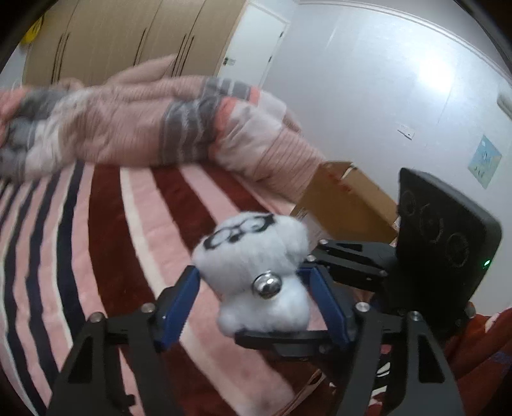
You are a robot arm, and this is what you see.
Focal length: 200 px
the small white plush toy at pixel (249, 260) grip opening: 5.3 centimetres
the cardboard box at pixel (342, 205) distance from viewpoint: 25.8 centimetres
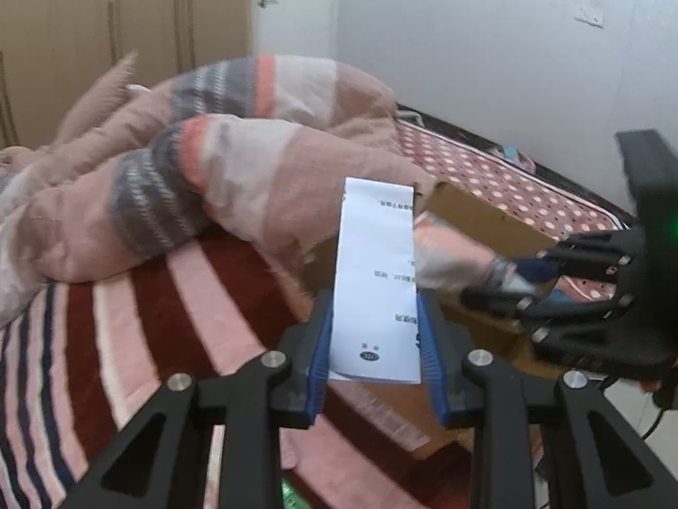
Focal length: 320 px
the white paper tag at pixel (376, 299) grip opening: 3.1 centimetres
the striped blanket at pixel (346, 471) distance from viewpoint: 22.9 centimetres
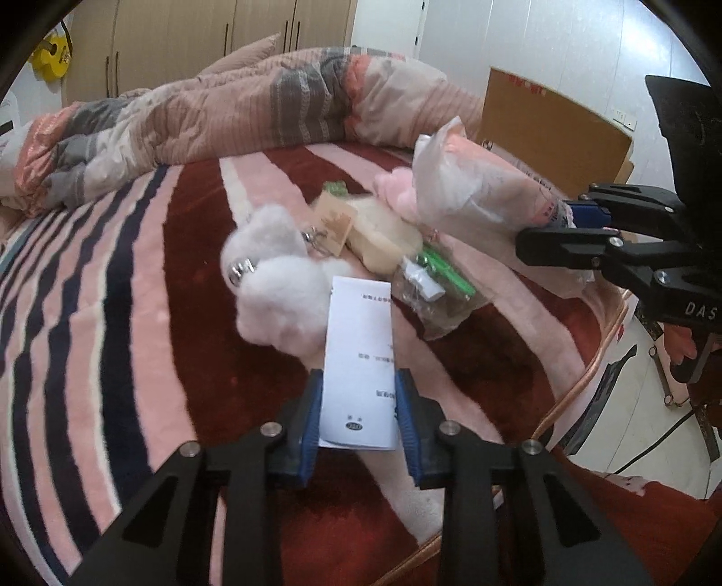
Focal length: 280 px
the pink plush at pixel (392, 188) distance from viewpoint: 20.9 centimetres
